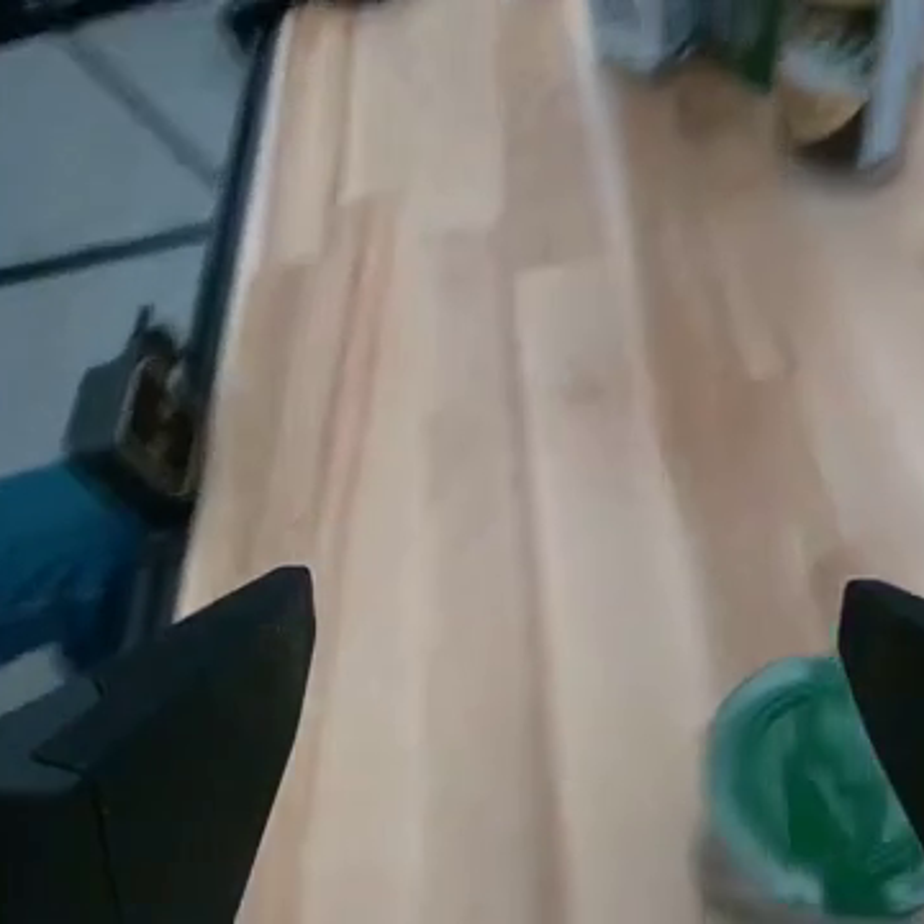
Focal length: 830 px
Which way is the green-lidded jar located at column 812, row 850 from the hand, and how far along each of the hand's axes? -> 0.041 meters right, then 0.053 meters down, then 0.011 meters forward
